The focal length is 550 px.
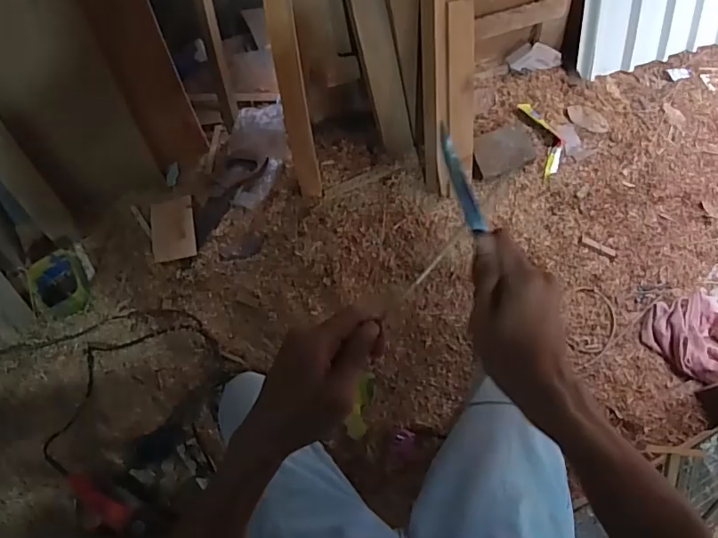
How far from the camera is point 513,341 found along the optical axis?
349 mm

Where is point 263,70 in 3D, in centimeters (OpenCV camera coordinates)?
(-26.8, -53.8, 141.8)

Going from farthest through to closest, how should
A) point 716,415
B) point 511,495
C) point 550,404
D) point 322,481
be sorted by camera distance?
point 716,415, point 322,481, point 511,495, point 550,404

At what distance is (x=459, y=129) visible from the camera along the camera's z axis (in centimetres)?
118.5

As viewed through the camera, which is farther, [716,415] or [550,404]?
[716,415]

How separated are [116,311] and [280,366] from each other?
92.9cm

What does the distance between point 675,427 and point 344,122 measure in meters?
1.103

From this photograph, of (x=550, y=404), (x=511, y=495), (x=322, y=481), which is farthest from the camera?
(x=322, y=481)

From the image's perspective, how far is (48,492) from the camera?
38.34 inches

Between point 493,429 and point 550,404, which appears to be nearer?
point 550,404

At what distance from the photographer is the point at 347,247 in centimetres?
124.3

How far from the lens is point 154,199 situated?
1289mm

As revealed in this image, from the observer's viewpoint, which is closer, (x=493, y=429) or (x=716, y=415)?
(x=493, y=429)

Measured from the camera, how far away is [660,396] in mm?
1106

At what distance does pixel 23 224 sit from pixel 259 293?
2.018 ft

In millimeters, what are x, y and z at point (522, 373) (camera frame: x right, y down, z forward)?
(107, 71, 348)

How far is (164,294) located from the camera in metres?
1.174

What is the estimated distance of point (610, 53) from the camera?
1.420 m

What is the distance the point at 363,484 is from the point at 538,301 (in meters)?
0.928

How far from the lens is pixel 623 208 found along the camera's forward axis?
128.3 centimetres

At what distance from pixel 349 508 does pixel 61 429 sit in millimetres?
805

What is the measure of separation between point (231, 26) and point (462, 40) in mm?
777

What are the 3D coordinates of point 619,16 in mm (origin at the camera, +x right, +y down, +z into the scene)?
(758, -715, 1330)
